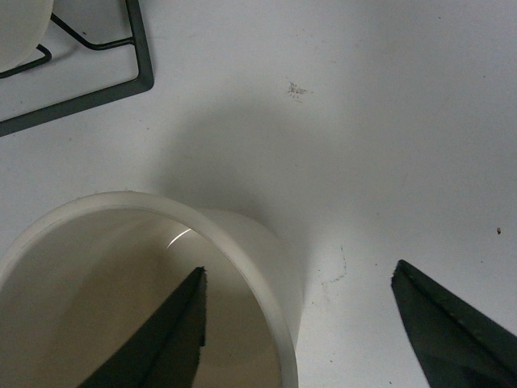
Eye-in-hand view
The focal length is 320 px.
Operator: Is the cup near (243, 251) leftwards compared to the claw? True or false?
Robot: true
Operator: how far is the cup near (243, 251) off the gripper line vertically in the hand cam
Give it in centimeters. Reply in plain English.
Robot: Around 1.6 cm up, I think.
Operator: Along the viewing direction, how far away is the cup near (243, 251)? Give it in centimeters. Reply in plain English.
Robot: Around 8.3 cm.
